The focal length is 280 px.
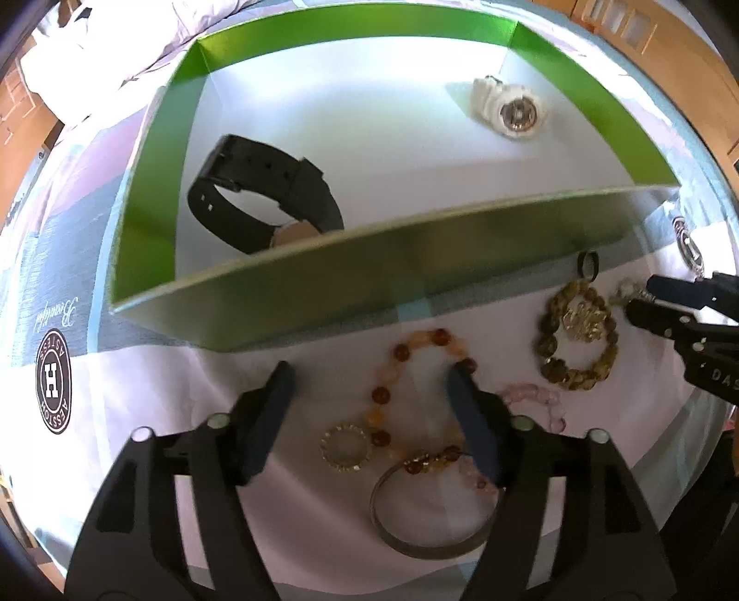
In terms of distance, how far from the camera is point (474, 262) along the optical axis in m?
0.10

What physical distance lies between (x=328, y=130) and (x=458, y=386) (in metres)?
0.17

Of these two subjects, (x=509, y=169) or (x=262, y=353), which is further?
(x=509, y=169)

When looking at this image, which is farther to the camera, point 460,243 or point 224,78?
point 224,78

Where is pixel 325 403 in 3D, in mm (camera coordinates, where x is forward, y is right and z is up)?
(112, -19, -46)

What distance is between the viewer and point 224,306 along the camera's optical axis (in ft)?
0.23

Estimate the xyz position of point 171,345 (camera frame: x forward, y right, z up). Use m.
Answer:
(0.115, -0.098, -0.025)

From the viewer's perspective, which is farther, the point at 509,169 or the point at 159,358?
the point at 509,169

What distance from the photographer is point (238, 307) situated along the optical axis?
74 millimetres

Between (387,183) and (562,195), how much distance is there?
0.330 feet

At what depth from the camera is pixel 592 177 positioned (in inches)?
6.28

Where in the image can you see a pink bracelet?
(538, 400)

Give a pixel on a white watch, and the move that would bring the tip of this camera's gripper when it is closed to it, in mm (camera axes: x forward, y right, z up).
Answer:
(508, 108), offset (17, 95, 162)

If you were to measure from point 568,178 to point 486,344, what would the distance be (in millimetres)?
149

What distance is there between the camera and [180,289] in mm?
54

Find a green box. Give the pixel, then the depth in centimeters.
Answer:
(323, 287), 8.0 centimeters

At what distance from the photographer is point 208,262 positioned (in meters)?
0.12

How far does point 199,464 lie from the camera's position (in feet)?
0.18

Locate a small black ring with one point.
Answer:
(589,264)

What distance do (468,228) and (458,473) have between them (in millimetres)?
102

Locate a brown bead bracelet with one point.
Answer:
(577, 342)

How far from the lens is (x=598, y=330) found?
0.372 ft

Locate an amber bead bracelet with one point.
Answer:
(393, 397)
